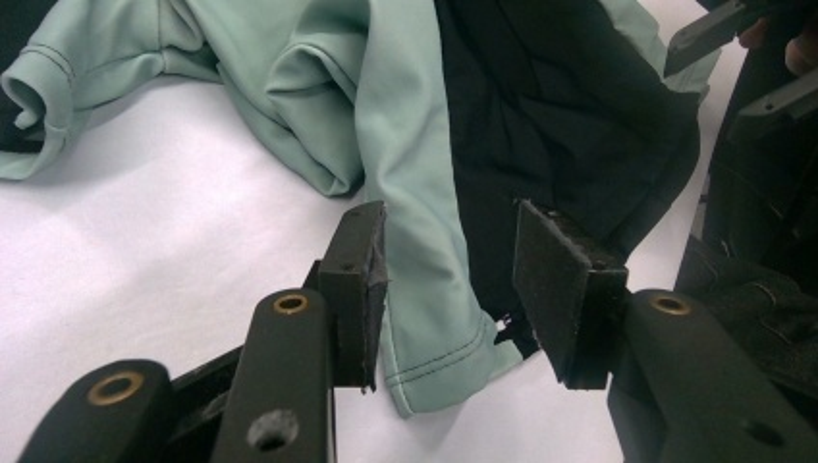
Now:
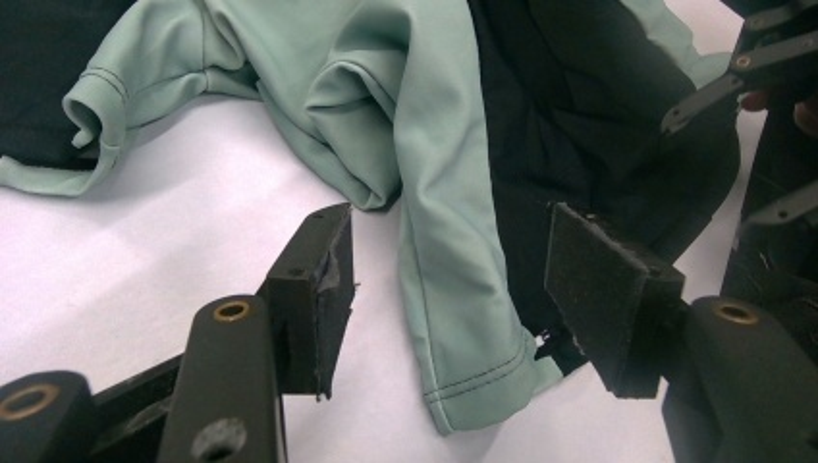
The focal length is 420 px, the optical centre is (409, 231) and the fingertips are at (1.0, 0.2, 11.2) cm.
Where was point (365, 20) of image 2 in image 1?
[326, 2]
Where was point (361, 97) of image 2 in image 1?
[323, 81]
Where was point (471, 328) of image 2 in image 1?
[431, 313]
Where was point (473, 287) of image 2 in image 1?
[432, 272]
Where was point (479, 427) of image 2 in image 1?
[437, 409]
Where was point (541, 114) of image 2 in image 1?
[505, 102]
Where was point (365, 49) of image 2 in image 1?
[326, 32]
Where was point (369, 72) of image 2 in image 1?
[330, 56]
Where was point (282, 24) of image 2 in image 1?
[242, 4]
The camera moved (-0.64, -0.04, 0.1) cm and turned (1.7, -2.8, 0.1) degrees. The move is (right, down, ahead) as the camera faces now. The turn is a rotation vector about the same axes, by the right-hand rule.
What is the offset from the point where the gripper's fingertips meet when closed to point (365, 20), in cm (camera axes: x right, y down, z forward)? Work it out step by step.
Same point in image 1: (326, 2)
Lens distortion: small
Without the rotation = (326, 2) rotated by (-1.7, 2.8, -0.1) degrees = (348, 20)
Shift in x = 348 - 365 = -17 px
Pixels from centre = 348 - 409 = -61 px
Depth = (focal length × move right - pixels from centre × move ahead) / shift = (420 × (-0.64) - (-61) × 0.1) / (-17) = (-268.8 - (-6.1)) / (-17) = -262.7 / (-17) = 15.5 cm
Right of the camera = (x - centre x) × depth / focal length = (365 - 409) × 15.5 / 420 = -1.6 cm
Down from the camera = (y - centre y) × depth / focal length = (20 - 231) × 15.5 / 420 = -7.8 cm
Offset = (right, down, depth) - fingertips = (-1.6, -7.8, 15.5) - (1.0, 0.2, 11.2) = (-2.6, -8.0, 4.3) cm
Would closing now pinch that exact spot? no
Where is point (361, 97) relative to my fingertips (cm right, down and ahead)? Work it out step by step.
Same point in image 1: (323, 81)
Lens distortion: small
Without the rotation = (323, 81) rotated by (-1.7, 2.8, -0.1) degrees = (345, 96)
Shift in x = 345 - 361 = -16 px
Pixels from centre = 345 - 409 = -64 px
Depth = (focal length × move right - pixels from centre × move ahead) / shift = (420 × (-0.64) - (-64) × 0.1) / (-16) = (-268.8 - (-6.4)) / (-16) = -262.4 / (-16) = 16.4 cm
Right of the camera = (x - centre x) × depth / focal length = (361 - 409) × 16.4 / 420 = -1.9 cm
Down from the camera = (y - centre y) × depth / focal length = (97 - 231) × 16.4 / 420 = -5.2 cm
Offset = (right, down, depth) - fingertips = (-1.9, -5.2, 16.4) - (1.0, 0.2, 11.2) = (-2.9, -5.4, 5.2) cm
Would closing now pinch that exact spot? no
